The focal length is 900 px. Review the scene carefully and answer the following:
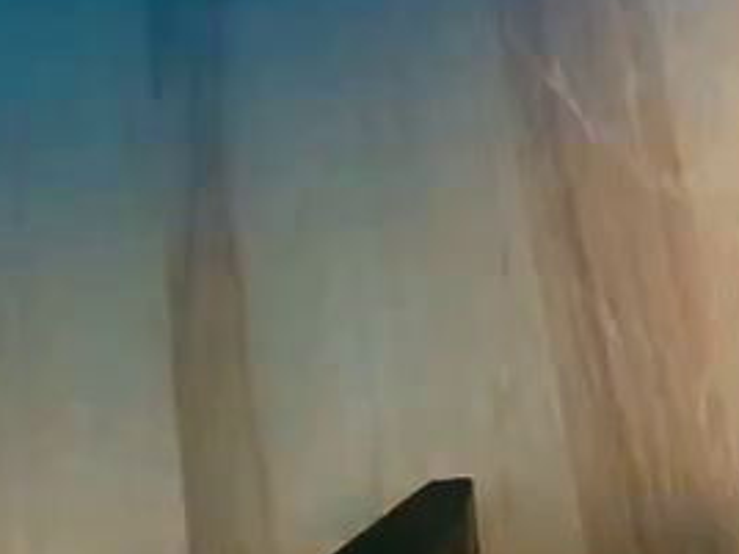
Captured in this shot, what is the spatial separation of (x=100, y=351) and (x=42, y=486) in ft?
0.06

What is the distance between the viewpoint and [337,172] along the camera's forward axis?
11.9 cm

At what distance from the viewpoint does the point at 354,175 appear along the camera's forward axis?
118mm

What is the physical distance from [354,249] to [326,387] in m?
0.02

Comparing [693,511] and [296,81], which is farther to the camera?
[296,81]

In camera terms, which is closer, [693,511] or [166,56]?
[693,511]

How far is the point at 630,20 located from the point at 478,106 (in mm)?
25

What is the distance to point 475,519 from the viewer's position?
10.3cm

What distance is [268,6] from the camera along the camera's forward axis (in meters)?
0.13

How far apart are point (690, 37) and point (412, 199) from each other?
45 millimetres

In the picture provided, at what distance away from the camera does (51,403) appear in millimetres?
113

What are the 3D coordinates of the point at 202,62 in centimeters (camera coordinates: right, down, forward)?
(-2.1, -2.8, 12.5)

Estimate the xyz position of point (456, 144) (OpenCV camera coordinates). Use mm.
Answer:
(12, -17, 118)

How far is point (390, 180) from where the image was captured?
118 mm

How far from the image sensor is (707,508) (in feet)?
0.33

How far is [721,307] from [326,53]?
6.2cm

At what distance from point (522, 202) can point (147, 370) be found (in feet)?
0.17

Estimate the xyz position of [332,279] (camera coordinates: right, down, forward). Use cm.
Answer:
(-0.4, 0.0, 11.4)

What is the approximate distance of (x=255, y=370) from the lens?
112 millimetres

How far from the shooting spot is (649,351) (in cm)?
10.8
